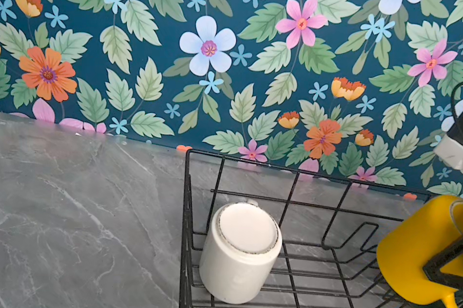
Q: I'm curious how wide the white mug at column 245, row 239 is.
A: Around 7.8 centimetres across.
